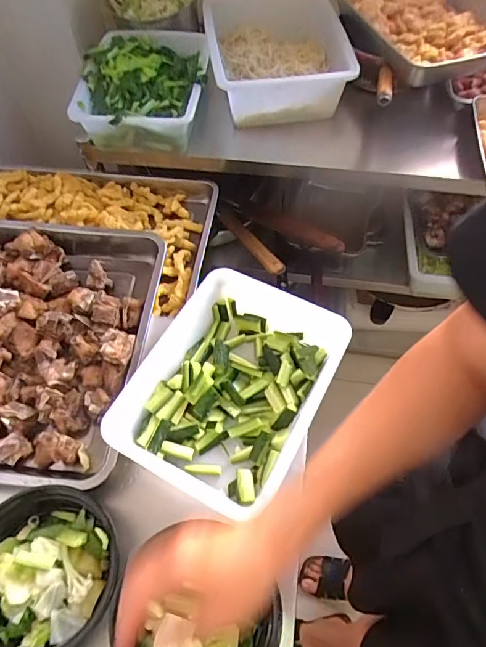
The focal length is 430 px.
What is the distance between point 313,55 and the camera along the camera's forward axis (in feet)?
3.171

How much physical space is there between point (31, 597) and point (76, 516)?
88mm

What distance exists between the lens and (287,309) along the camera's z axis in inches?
23.39

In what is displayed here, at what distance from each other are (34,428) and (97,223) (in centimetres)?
40.7

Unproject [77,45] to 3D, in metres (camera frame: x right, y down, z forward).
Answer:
(-0.398, -0.669, 1.044)

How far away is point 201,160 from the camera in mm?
894

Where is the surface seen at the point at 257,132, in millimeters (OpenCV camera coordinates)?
(30, -401, 909)

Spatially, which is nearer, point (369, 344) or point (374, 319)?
point (374, 319)

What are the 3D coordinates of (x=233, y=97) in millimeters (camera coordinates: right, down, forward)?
(-19, -444, 850)

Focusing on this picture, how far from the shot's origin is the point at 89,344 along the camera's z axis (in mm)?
606

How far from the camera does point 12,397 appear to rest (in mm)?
579

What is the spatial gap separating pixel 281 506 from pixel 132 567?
0.146 meters

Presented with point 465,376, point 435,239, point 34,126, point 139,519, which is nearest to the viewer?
point 465,376

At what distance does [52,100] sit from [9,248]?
2.226 ft

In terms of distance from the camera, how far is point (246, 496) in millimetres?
495

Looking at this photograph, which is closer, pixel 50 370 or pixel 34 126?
pixel 50 370

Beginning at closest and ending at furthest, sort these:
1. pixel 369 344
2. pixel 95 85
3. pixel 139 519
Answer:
pixel 139 519, pixel 95 85, pixel 369 344

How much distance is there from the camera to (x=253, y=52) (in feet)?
3.163

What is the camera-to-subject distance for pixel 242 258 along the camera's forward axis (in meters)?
1.139

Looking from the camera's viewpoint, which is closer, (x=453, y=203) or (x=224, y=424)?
(x=224, y=424)

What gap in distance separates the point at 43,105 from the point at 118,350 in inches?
37.06

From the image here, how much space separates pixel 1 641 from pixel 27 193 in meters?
0.724

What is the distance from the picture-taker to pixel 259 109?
0.872 metres
